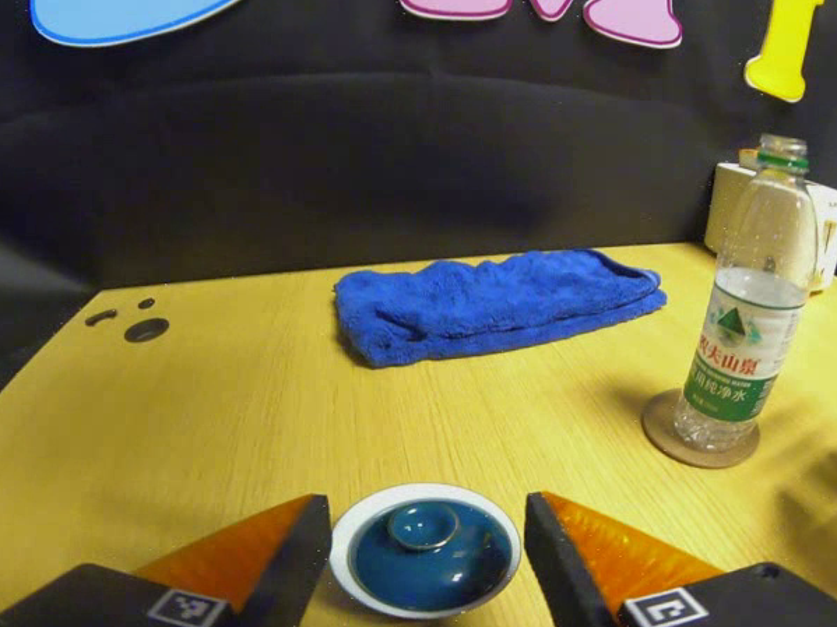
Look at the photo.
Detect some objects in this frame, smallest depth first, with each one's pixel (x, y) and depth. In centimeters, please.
blue lidded bowl: [418, 550], 13.1 cm
clear plastic bottle: [766, 266], 18.9 cm
blue towel: [445, 309], 40.9 cm

